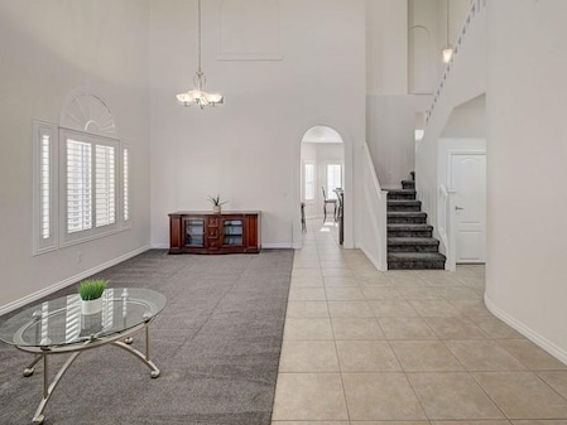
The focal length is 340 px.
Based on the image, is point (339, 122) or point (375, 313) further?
point (339, 122)

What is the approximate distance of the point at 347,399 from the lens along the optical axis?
7.65 ft

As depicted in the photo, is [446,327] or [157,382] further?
[446,327]

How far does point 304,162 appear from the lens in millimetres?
12646

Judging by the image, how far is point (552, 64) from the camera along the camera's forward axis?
8.53 feet

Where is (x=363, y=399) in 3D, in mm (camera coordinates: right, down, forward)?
(546, 1252, 2326)

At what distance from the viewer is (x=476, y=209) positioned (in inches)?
222

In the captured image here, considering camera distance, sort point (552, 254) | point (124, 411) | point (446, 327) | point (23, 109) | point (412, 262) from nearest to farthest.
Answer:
point (124, 411), point (552, 254), point (446, 327), point (23, 109), point (412, 262)

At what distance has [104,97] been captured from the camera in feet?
18.1

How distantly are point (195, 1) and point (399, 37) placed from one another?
487cm

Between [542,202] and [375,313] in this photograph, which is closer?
[542,202]

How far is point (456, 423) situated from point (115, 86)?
649 centimetres

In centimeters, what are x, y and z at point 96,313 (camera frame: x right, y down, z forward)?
(-133, 71, 256)

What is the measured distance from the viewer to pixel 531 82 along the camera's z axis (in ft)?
9.40

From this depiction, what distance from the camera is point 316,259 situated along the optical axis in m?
6.34

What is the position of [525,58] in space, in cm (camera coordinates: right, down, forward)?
(227, -144, 292)

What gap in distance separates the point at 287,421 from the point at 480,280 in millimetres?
3916

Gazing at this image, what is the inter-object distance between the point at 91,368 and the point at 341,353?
197 centimetres

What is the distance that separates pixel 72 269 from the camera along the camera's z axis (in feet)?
16.3

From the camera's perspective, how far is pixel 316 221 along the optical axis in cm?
1195

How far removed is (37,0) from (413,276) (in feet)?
20.2

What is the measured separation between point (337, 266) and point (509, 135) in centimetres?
334

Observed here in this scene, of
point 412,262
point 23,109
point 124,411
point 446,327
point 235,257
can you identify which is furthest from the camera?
point 235,257
